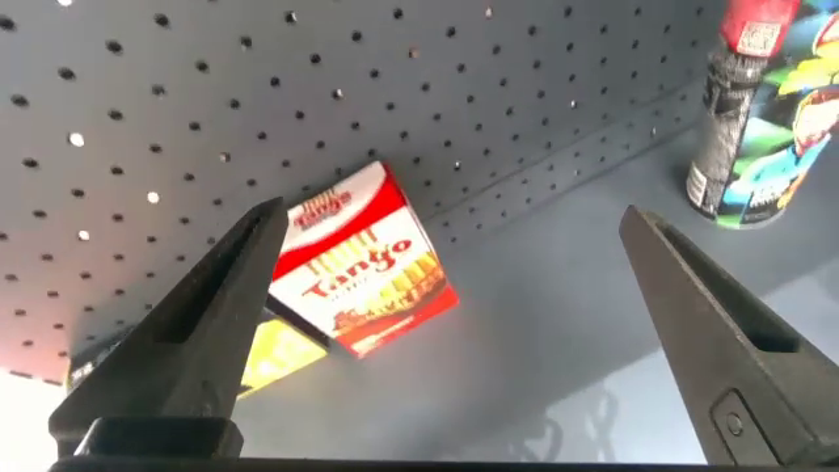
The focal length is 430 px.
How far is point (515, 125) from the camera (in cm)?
30.8
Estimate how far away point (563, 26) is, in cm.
26.4
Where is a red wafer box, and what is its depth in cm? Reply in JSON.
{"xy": [359, 275], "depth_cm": 28.4}
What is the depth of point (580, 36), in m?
0.273
